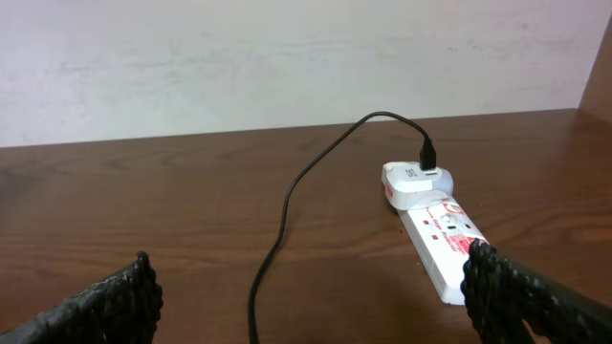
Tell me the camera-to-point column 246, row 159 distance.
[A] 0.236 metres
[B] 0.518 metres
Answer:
[B] 0.518 metres
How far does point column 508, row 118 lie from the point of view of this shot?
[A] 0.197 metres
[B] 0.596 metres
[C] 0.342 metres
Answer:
[B] 0.596 metres
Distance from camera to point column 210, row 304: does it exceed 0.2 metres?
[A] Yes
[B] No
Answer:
[A] Yes
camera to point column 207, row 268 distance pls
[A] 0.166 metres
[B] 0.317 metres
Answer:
[B] 0.317 metres
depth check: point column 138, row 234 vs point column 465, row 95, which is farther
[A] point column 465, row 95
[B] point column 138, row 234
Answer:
[A] point column 465, row 95
